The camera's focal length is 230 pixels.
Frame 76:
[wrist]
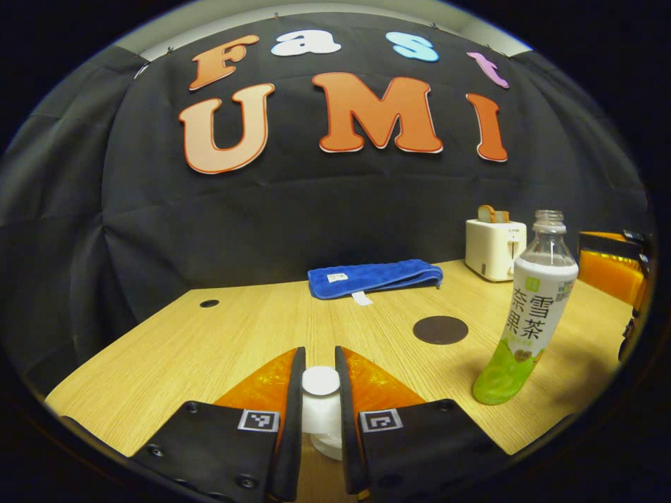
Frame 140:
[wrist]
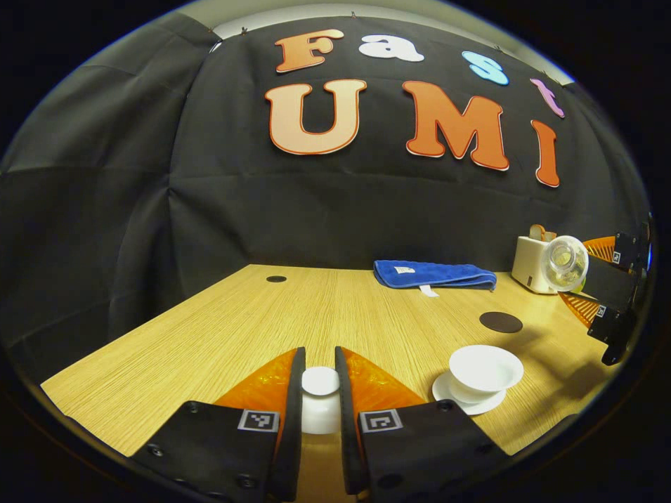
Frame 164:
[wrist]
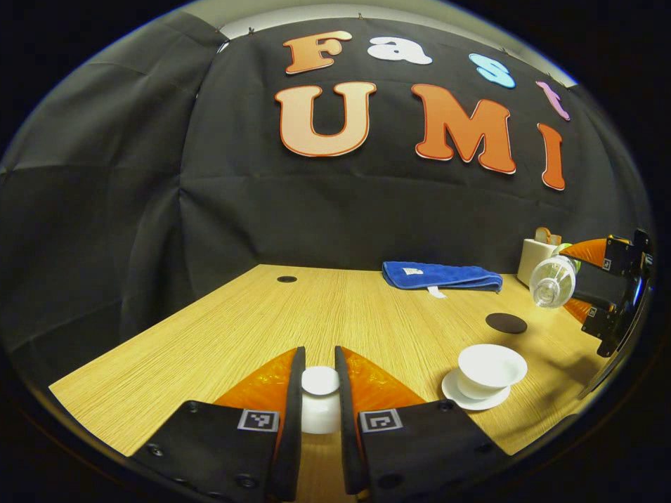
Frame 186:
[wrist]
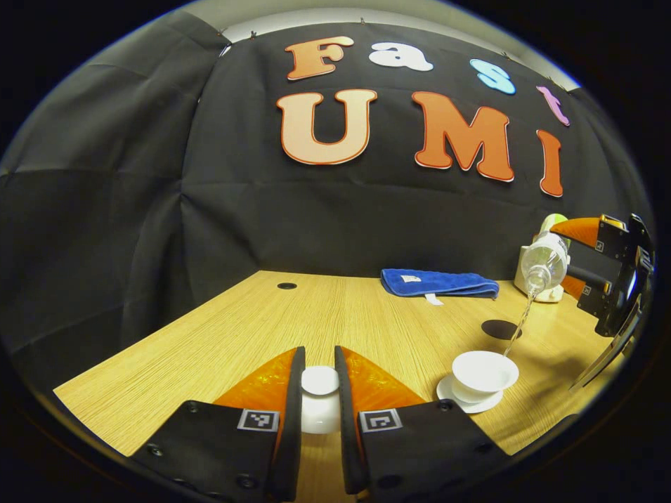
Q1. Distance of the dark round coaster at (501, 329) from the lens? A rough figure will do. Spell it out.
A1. Thirty-six centimetres

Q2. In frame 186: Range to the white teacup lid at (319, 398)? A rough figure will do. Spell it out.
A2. Nine centimetres

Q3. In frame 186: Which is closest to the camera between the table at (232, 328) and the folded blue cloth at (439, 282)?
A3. The table

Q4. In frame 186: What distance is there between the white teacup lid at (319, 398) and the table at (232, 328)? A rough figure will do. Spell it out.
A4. Thirty-three centimetres

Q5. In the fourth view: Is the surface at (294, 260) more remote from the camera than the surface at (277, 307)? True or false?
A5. True

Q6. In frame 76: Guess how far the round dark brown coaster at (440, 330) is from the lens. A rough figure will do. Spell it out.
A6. Thirty-three centimetres

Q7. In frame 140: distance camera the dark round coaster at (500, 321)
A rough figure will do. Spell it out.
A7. Thirty-four centimetres

